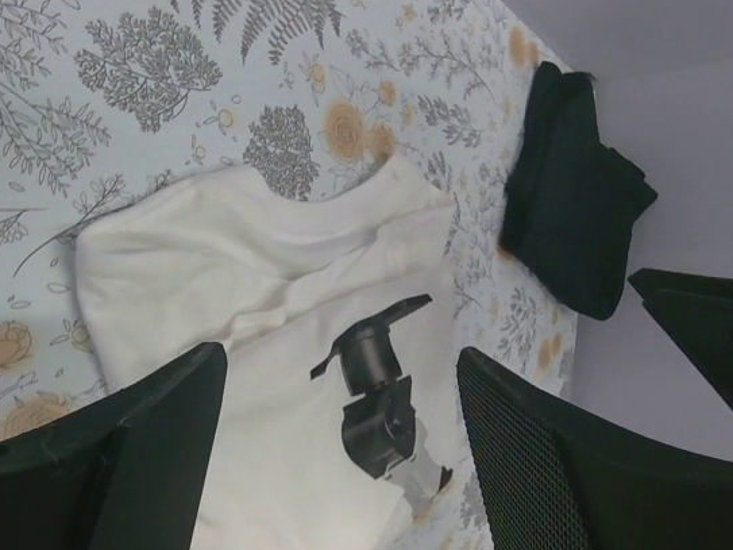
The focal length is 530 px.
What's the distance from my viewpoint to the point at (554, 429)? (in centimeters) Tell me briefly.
Seen from the camera, the point at (554, 429) lies at a depth of 8.7 centimeters.
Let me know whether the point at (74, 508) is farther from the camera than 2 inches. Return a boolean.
true
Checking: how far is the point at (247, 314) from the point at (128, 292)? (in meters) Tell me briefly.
Measured in 3D, the distance from the point at (247, 314) to the point at (128, 292) is 0.070 meters.
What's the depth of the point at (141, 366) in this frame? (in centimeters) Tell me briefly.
The range from the camera to the point at (141, 366) is 25.2 centimeters.
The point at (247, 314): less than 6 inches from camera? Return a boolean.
false
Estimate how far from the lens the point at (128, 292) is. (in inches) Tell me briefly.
The point at (128, 292) has a depth from the camera of 9.7 inches.
